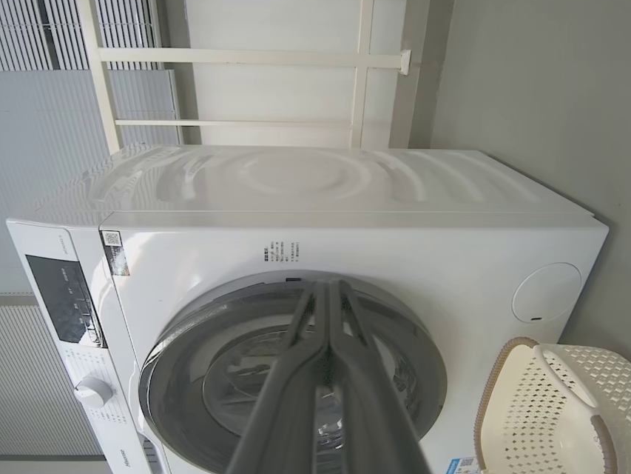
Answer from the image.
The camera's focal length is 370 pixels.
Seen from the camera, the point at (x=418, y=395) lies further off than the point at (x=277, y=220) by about 12 centimeters.
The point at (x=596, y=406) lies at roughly 35 centimeters from the camera.
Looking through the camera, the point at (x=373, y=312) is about 44 centimeters away.
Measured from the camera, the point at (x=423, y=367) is 51 centimeters away.
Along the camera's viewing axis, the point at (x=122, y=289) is 45 centimeters out.
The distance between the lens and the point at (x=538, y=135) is 63 centimeters.
